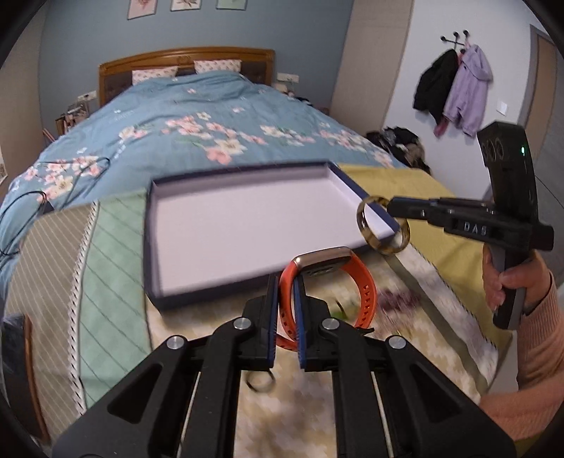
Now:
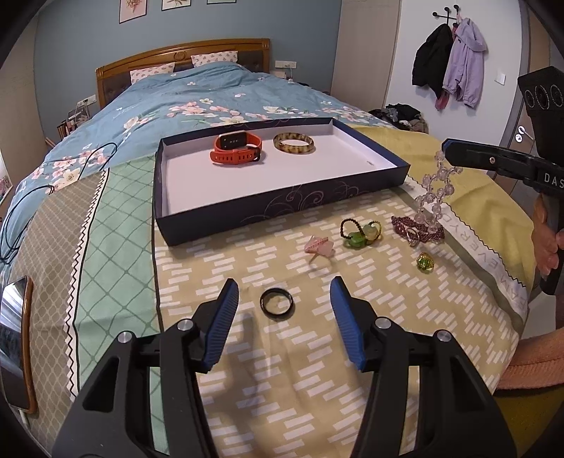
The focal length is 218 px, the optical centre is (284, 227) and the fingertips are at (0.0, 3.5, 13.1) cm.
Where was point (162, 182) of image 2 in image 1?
[152, 243]
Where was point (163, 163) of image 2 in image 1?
[153, 209]
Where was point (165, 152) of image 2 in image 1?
[155, 193]
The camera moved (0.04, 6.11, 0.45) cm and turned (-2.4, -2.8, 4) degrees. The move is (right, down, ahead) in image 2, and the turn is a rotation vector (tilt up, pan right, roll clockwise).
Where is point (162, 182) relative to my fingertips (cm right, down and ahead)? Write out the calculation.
In image 1: (152, 243)
Lens distortion: too large to triangulate
Depth ≈ 20.9 cm
Right of the camera ≈ -13.4 cm
Down from the camera ≈ -4.9 cm
Offset = (right, down, depth) - fingertips = (-13.4, -4.9, 20.9) - (0.0, 3.5, 13.1) = (-13.4, -8.4, 7.8) cm
Between the fingers? no
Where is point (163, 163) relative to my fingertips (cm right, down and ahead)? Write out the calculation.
In image 1: (153, 209)
Lens distortion: too large to triangulate
Depth ≈ 24.3 cm
Right of the camera ≈ -15.7 cm
Down from the camera ≈ -8.2 cm
Offset = (right, down, depth) - fingertips = (-15.7, -8.2, 24.3) - (0.0, 3.5, 13.1) = (-15.7, -11.7, 11.2) cm
Between the fingers? no
